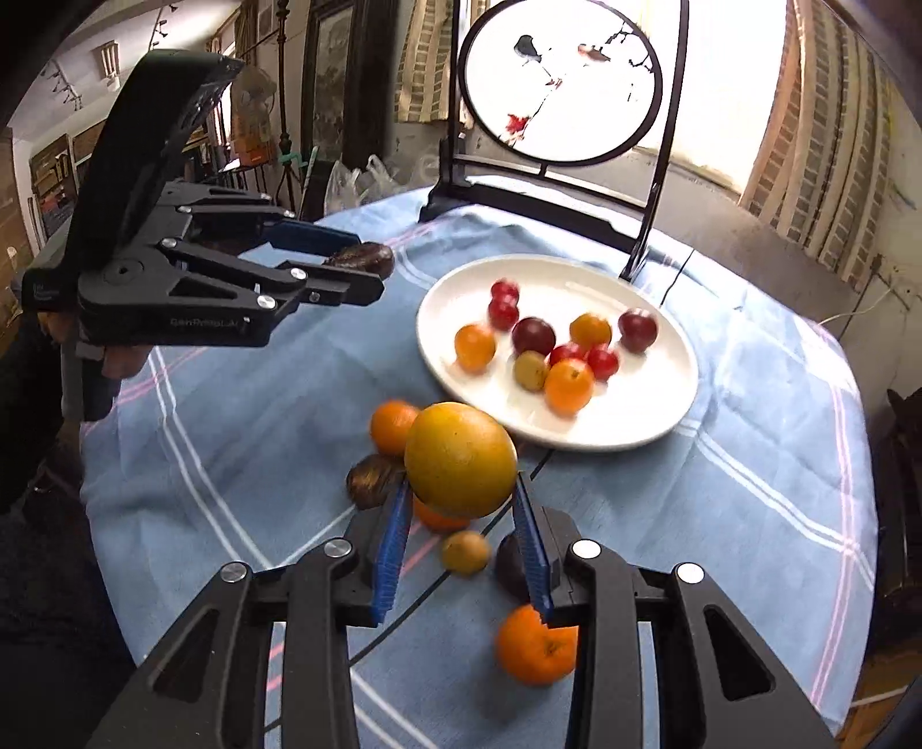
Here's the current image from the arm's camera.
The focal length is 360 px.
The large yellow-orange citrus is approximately 3.7 centimeters in width.
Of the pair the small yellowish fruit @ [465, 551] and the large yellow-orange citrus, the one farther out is the small yellowish fruit.
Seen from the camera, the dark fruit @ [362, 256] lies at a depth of 17.0 centimeters.
